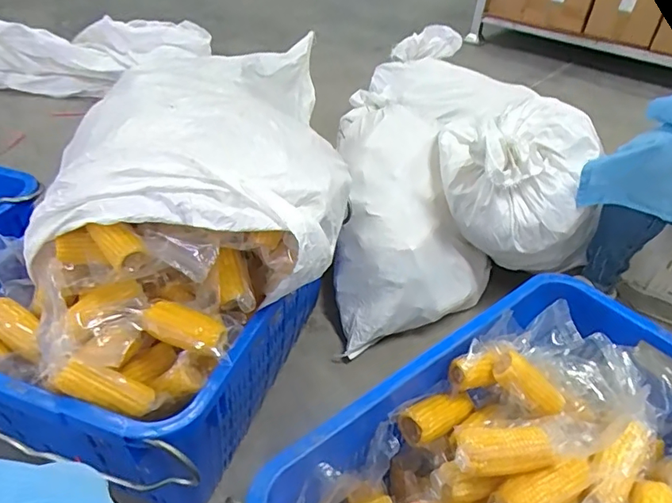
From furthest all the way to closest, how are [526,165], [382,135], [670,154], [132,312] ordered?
1. [382,135]
2. [526,165]
3. [670,154]
4. [132,312]

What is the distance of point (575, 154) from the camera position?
97.4 centimetres

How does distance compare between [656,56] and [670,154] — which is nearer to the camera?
[670,154]

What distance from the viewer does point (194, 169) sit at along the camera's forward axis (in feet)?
1.977

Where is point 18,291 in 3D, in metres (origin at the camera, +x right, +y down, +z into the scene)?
(-0.451, 0.056, 0.711)

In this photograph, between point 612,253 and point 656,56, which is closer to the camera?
point 612,253

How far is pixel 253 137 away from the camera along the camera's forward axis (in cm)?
66.7

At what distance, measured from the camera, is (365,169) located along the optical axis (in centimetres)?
107.1

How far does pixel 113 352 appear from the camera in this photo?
1.967 feet

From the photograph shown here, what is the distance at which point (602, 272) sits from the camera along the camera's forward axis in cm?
105.3

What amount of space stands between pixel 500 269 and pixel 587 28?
5.683 feet

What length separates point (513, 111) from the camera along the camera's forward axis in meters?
1.067

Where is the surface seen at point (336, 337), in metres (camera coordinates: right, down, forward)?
(0.000, 0.179, 1.037)

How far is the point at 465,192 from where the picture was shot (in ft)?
3.273

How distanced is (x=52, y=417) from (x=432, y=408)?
1.493 feet

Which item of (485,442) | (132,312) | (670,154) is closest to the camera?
(485,442)

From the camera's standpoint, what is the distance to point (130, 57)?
4.822 ft

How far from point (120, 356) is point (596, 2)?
2.446m

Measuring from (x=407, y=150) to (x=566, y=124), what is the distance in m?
0.318

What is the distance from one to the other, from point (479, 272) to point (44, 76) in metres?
1.352

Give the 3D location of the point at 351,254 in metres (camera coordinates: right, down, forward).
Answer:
(0.031, 0.006, 1.039)

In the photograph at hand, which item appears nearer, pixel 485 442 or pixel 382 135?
pixel 485 442

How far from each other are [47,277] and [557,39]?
2503 millimetres
